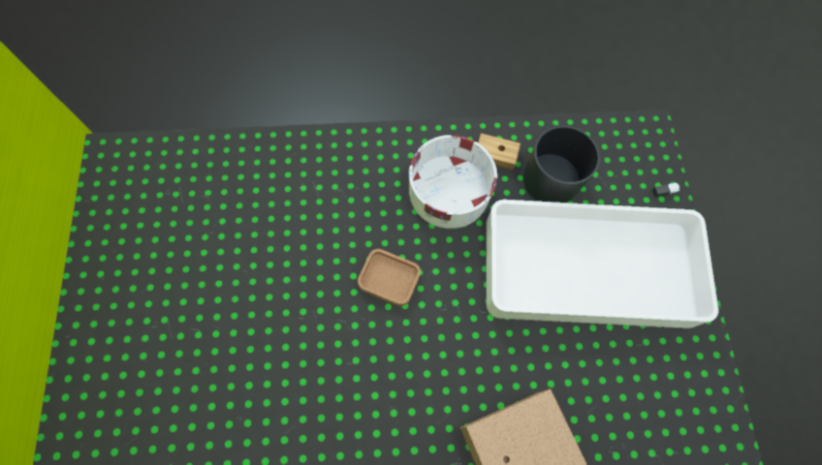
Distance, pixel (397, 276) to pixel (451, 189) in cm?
~15.9cm

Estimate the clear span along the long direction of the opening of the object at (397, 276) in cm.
~7.0cm

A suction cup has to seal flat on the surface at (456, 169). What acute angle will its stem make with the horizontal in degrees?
~90 degrees

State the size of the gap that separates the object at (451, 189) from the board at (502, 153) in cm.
~0.5cm

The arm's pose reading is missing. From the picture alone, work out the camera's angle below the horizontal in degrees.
~70 degrees

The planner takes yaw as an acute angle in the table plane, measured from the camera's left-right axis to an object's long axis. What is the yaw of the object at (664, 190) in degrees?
~12 degrees

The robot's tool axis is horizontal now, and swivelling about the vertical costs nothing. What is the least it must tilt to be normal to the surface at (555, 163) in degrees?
~90 degrees

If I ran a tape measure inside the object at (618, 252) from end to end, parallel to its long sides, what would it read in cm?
~29.0cm

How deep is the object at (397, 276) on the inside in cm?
~1.2cm

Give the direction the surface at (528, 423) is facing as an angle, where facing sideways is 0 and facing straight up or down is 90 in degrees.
~90 degrees

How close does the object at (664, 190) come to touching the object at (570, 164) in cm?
~11.1cm

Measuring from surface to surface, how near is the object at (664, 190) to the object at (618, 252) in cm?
~4.0cm

